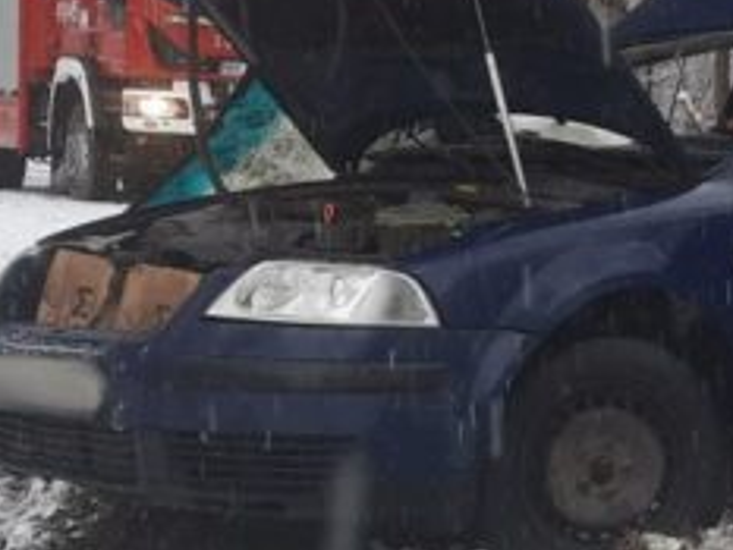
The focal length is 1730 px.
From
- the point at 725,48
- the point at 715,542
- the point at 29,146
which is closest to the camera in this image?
the point at 715,542

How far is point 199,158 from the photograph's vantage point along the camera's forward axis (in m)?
6.19

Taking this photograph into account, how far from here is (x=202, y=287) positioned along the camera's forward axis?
174 inches

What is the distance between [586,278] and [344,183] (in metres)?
1.31

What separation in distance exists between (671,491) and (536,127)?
4.55 ft

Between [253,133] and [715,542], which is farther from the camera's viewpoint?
[253,133]

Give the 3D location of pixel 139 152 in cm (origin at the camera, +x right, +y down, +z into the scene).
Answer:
(-202, -111, 1619)

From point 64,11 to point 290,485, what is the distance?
1393 cm

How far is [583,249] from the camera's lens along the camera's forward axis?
4.41m

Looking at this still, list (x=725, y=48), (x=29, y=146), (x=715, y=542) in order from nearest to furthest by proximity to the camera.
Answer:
(x=715, y=542) → (x=725, y=48) → (x=29, y=146)

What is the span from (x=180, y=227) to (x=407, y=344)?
1369mm

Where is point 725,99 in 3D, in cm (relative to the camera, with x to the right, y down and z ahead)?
(133, -66, 631)

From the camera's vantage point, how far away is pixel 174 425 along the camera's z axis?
4.30 meters

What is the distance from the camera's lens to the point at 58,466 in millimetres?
4653

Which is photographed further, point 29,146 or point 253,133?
point 29,146

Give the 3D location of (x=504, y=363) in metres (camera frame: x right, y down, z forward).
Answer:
(0.34, 0.22, 4.27)

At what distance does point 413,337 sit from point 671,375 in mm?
746

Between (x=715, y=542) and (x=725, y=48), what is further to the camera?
(x=725, y=48)

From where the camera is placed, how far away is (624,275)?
4425 millimetres

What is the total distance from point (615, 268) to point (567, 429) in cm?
43

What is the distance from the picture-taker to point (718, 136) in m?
5.86

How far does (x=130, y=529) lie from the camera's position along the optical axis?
17.7 ft

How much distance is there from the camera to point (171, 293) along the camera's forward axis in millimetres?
4847
